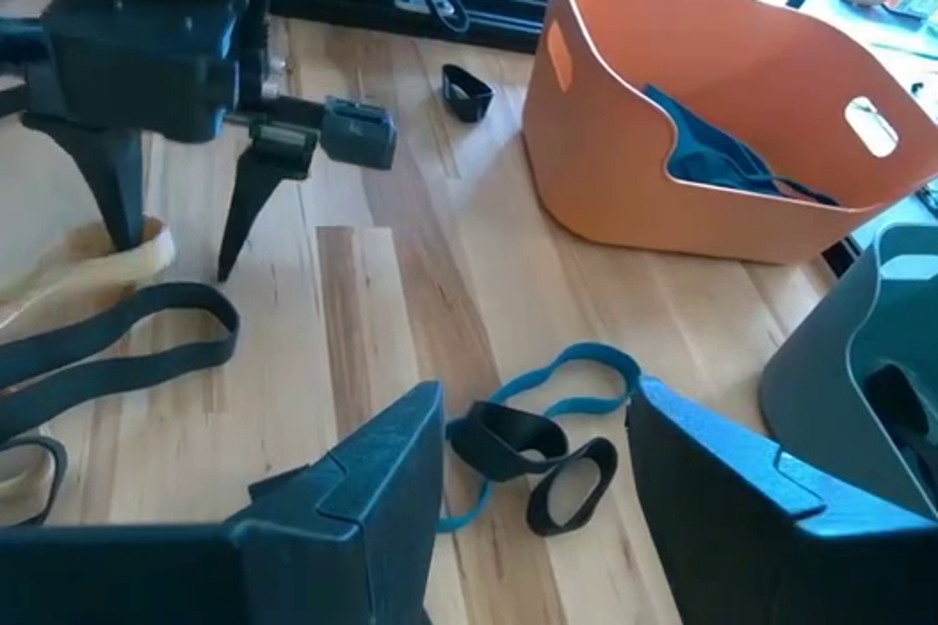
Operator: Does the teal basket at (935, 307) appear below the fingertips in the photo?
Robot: No.
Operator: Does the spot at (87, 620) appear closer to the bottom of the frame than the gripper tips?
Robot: Yes.
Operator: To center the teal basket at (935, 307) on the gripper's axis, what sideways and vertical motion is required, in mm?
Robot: 280 millimetres right / 77 millimetres down.
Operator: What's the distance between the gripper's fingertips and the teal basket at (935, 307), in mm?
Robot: Approximately 386 millimetres.
